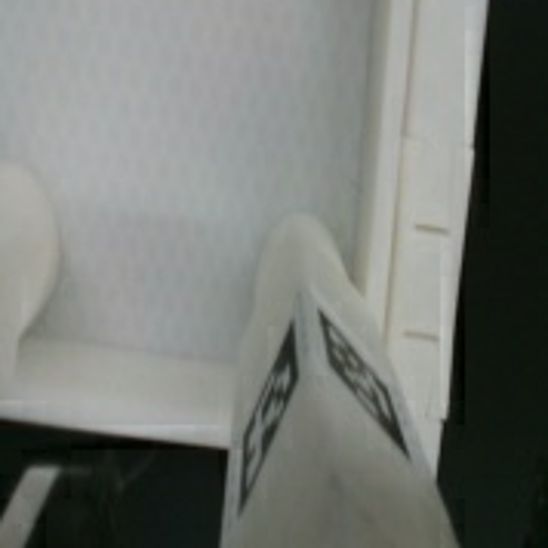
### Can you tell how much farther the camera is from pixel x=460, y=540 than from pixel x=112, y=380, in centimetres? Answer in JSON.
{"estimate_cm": 3.4}

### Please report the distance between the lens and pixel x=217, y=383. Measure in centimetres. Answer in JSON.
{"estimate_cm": 17.4}

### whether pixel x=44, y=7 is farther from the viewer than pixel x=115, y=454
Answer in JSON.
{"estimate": false}

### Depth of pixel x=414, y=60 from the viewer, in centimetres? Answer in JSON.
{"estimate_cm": 14.4}

